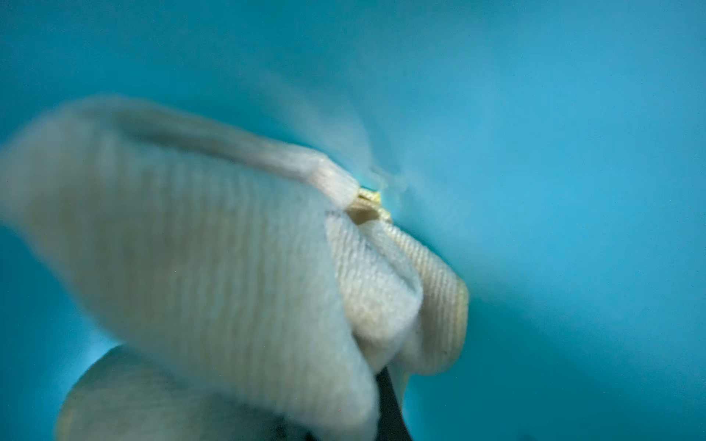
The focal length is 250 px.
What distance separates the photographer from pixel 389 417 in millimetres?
66

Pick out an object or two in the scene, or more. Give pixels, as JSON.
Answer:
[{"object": "blue inner wall", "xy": [573, 153]}, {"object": "cloth", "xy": [229, 248]}]
